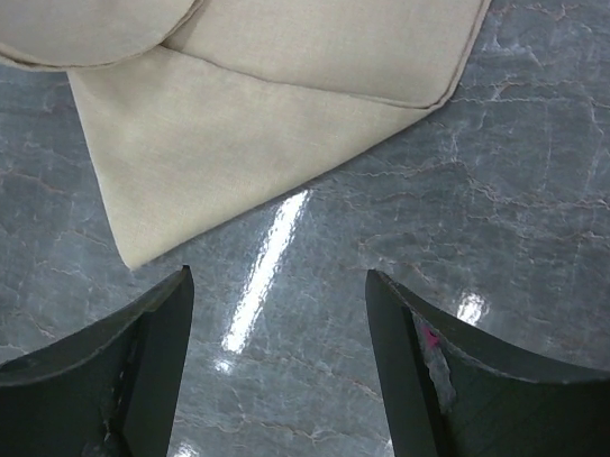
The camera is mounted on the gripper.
distance the spot at pixel (376, 435) and the spot at pixel (302, 409)
Measure in cm. No need to be exact.
5
how far behind the spot at pixel (373, 303), depth-wise, is the spot at pixel (20, 353), in cm? No need to be exact.
24
The spot at pixel (218, 270) is how far from the camera, in cm? No need to be exact.
33
I want to know how far the spot at pixel (116, 230) is from the camera. Measure in cm. No need to be exact.
32
